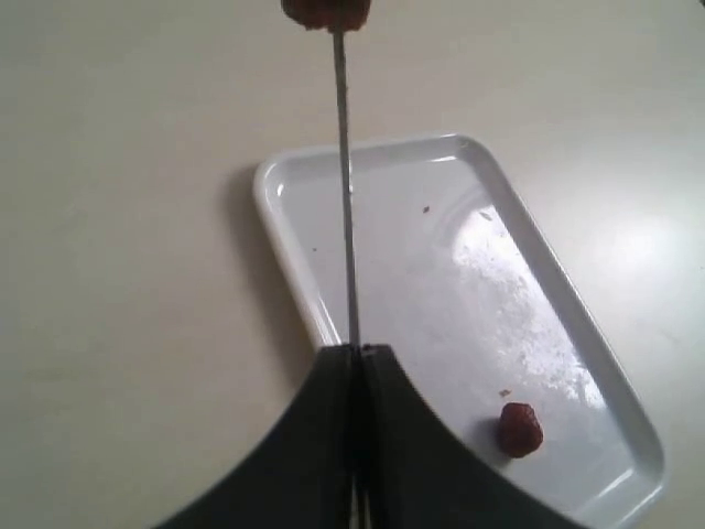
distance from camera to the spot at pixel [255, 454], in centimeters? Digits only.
7.5
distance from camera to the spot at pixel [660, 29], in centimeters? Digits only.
65.8
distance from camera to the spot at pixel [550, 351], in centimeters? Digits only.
33.7
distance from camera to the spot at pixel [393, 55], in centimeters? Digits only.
41.5
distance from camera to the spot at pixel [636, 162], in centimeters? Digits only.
49.0
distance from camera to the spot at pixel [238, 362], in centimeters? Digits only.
25.5
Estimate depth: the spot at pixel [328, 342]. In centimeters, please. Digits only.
27.2
